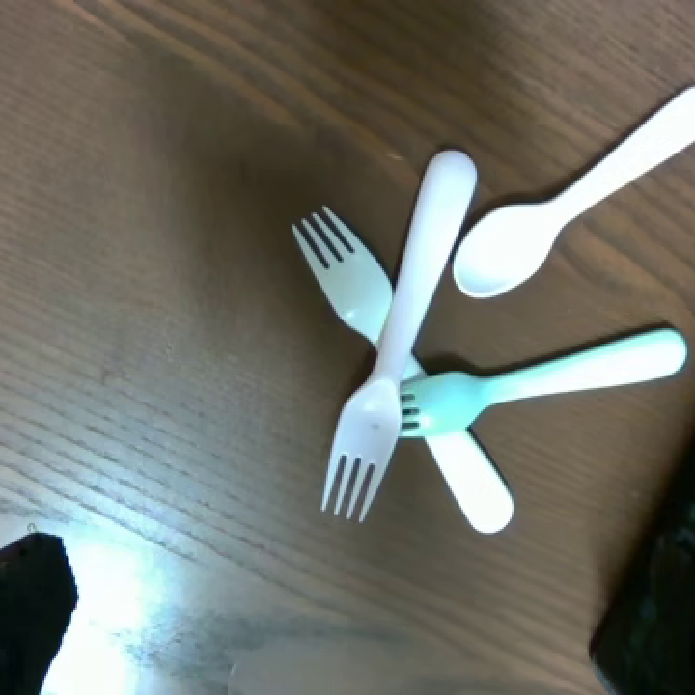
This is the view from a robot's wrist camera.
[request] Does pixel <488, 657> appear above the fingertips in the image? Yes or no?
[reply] no
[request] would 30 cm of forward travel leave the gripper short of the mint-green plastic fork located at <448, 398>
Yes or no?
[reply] no
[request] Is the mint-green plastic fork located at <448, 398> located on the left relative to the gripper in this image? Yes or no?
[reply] no
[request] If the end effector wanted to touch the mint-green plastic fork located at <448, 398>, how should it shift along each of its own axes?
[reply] 4.0 cm to the right, 6.4 cm down, 15.8 cm forward
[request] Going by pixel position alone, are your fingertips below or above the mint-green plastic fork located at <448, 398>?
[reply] below
